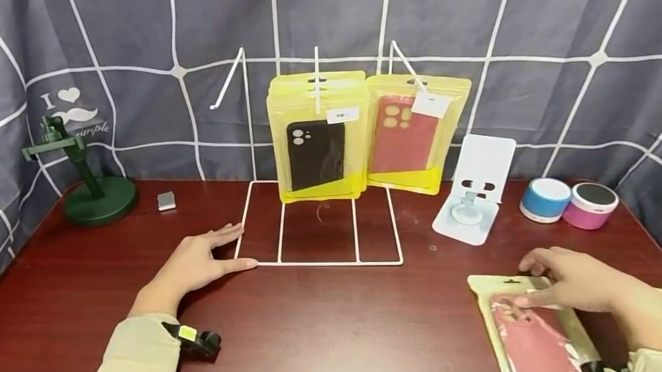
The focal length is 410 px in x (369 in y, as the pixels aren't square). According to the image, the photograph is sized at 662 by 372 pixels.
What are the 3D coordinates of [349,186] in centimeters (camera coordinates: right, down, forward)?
(2.6, 0.0, 60.8)

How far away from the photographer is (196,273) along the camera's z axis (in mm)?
556

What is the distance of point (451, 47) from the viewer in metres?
0.614

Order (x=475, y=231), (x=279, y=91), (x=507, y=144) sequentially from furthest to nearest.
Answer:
(x=475, y=231) > (x=507, y=144) > (x=279, y=91)

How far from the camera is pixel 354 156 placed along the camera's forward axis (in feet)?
1.850

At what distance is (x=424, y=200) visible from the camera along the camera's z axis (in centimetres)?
74.5

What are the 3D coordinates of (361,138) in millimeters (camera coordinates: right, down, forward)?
(40, -69, 541)

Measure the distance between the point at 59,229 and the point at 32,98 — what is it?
0.245m

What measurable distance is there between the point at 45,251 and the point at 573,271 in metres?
0.752

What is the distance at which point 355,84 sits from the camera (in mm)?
495

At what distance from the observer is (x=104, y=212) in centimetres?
69.4

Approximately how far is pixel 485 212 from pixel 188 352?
51.3 centimetres

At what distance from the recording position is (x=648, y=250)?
2.165 feet

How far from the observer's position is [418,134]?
54.8 centimetres

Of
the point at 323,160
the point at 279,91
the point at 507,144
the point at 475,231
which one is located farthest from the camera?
the point at 475,231

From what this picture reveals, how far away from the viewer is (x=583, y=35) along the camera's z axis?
60.6cm

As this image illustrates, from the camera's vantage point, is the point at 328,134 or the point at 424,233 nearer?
the point at 328,134

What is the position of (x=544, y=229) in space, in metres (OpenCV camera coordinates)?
(0.339, 0.077, 0.692)

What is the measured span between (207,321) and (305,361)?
0.142m

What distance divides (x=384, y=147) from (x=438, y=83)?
0.412 feet

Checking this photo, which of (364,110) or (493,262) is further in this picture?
(493,262)

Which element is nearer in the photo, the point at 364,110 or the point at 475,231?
the point at 364,110

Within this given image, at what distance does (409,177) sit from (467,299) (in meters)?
0.201
